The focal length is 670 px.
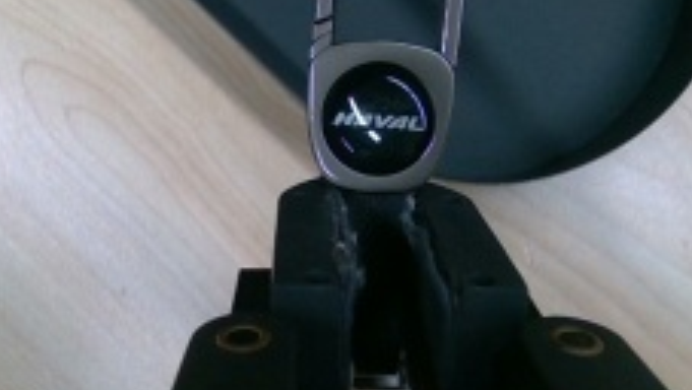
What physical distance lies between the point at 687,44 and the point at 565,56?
0.123 ft

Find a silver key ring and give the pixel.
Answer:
(382,89)

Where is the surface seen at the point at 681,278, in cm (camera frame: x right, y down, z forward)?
(12.0, 3.0, 24.1)

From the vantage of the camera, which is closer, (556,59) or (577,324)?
(577,324)

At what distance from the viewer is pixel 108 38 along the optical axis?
225mm

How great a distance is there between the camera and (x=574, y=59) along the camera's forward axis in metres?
0.234

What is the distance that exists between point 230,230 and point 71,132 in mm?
64

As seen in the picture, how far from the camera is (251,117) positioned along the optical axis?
229mm

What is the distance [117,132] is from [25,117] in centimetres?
3.2

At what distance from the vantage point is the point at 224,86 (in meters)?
0.228

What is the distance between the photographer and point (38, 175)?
0.739 feet

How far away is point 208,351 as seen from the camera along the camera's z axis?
70 mm

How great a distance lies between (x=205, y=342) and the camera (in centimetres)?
7.1

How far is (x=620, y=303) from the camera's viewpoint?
9.47 inches

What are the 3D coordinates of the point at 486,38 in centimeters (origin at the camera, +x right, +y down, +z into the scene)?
(4.8, -5.4, 23.2)

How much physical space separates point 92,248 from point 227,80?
7.5 centimetres

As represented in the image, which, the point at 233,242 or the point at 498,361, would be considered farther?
the point at 233,242
